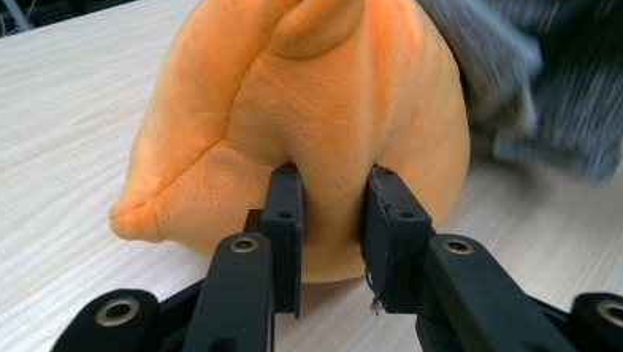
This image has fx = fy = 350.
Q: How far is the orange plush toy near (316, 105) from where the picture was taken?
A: 9.8cm
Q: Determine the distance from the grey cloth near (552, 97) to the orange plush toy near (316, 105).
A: 13.5cm
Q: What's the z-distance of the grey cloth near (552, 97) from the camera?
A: 16.7cm
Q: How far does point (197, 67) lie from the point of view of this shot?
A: 10.8cm
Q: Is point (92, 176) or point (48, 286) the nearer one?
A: point (48, 286)
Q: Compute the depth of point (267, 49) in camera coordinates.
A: 10.5cm
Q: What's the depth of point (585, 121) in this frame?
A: 16.3cm
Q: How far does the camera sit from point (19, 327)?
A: 14.4cm
